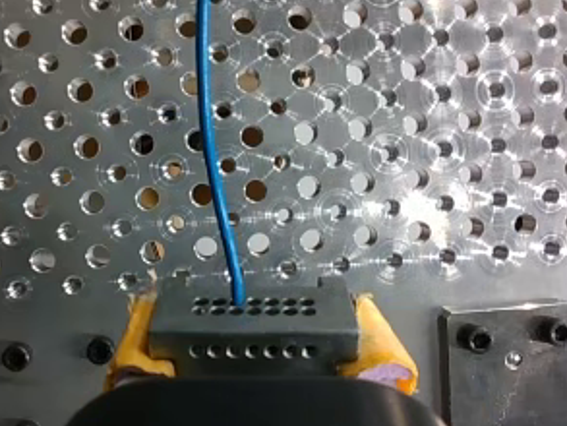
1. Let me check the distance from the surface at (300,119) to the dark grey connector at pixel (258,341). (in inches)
4.9 inches
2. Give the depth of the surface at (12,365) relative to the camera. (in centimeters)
20.5 centimeters
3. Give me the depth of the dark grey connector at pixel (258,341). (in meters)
0.106 meters
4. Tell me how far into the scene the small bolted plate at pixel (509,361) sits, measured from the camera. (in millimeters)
225 millimeters
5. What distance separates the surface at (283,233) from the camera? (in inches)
8.6 inches
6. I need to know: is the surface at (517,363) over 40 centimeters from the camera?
no
